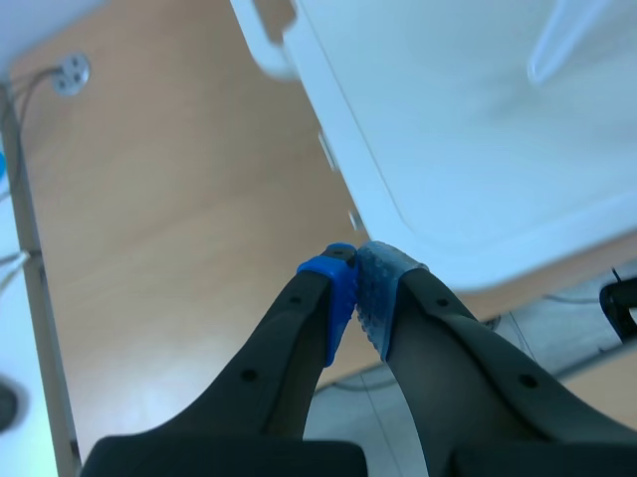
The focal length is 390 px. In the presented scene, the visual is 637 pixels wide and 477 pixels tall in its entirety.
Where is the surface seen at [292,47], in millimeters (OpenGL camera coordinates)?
(-21, 139, -271)

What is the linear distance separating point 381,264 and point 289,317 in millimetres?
36

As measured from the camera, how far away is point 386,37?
0.839 ft

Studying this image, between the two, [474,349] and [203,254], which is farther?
[203,254]

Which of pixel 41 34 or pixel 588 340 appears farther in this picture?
pixel 588 340

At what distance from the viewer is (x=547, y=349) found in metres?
1.02

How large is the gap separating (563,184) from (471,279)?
0.242ft

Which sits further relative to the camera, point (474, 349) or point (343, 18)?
point (343, 18)

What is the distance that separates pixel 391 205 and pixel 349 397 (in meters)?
1.01

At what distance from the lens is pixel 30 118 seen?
24.89 inches

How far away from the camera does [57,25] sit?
0.65 m

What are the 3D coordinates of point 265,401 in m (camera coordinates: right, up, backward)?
(-0.009, -0.026, -0.064)

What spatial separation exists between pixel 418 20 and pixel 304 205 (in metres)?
0.27

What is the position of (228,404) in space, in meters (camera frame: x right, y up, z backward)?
(-0.015, -0.026, -0.063)

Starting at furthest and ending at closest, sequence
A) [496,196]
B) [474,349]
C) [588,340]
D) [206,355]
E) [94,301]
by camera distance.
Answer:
[588,340], [94,301], [206,355], [496,196], [474,349]

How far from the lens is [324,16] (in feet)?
0.88

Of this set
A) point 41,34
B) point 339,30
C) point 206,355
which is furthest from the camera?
point 41,34

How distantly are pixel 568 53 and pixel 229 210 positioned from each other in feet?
1.30

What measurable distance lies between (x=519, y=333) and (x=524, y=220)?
967mm

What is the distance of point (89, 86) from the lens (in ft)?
2.01

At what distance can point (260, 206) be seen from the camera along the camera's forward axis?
0.50 m

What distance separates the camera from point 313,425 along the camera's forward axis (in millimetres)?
1146

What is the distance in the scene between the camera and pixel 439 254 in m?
0.22
